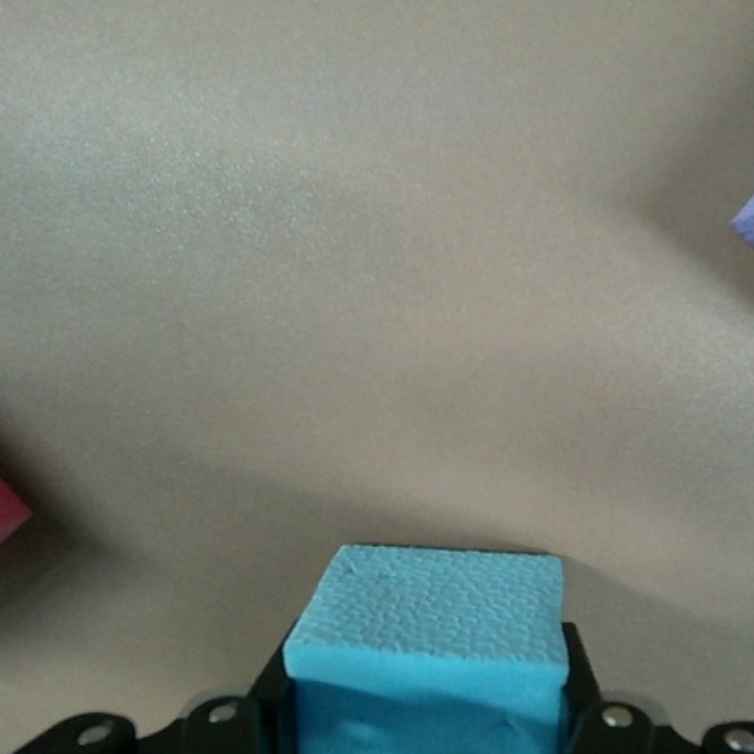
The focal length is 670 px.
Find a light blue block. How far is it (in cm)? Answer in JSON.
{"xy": [428, 656], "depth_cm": 12.3}
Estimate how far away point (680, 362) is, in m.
0.173
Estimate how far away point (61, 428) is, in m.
0.184
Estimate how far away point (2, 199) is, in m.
0.174
